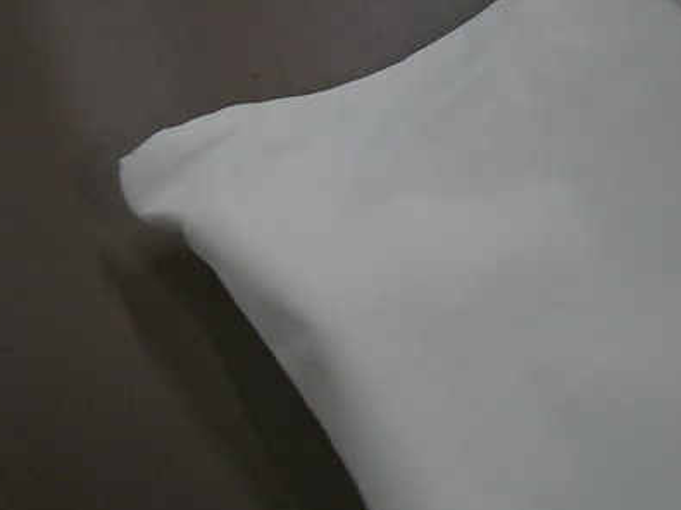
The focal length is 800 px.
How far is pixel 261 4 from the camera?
301mm

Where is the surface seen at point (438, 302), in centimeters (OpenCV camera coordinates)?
(3.1, 1.5, 25.6)

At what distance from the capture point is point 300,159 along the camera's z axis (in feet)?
0.90

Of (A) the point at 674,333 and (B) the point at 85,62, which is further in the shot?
(B) the point at 85,62

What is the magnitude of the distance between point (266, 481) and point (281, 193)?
0.09 m

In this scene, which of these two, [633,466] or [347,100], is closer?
[633,466]

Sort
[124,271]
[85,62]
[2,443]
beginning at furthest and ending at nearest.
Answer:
[85,62]
[124,271]
[2,443]

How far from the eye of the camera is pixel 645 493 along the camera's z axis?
23.7 centimetres

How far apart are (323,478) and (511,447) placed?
5.5cm

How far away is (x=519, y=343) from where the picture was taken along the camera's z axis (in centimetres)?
25.2

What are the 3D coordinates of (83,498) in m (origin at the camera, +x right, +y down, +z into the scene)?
(-0.070, 0.066, 0.223)

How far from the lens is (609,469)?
238mm

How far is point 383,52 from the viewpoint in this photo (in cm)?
29.8

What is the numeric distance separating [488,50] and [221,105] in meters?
0.10

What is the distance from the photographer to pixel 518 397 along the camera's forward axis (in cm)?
24.4

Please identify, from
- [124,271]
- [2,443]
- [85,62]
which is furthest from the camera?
[85,62]

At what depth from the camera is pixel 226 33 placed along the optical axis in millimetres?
294

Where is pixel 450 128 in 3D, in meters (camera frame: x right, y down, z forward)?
(0.040, -0.046, 0.286)

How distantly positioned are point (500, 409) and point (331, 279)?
0.211ft

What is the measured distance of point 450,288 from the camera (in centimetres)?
25.8

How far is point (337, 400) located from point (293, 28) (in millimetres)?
142

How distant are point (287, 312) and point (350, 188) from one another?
0.05 m

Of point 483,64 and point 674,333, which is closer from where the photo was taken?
point 674,333
